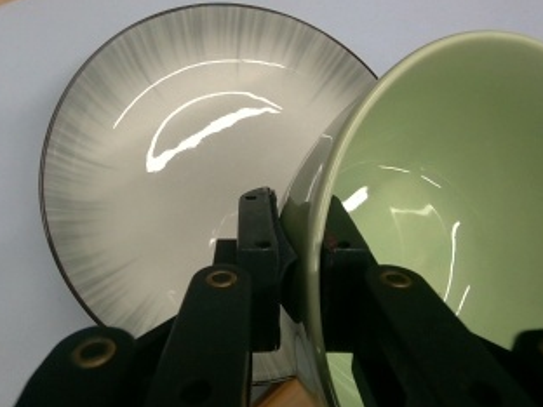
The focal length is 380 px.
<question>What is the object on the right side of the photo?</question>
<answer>A green bowl.</answer>
<question>Pick the farther one: the point at (472, 223) or the point at (531, 106).</question>
<answer>point at (472, 223)</answer>
<question>What's the extra depth of the green bowl located at (481, 193) beyond the point at (505, 112)? (Unit: centimeters) Number only.</question>
<answer>3.1</answer>
<question>Which one is farther, camera-wise: the point at (307, 133) or the point at (455, 117)?</question>
<answer>point at (307, 133)</answer>
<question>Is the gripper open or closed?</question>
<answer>The gripper is closed on the rim of the bowl.</answer>
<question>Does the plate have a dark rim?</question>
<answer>Yes, it does.</answer>
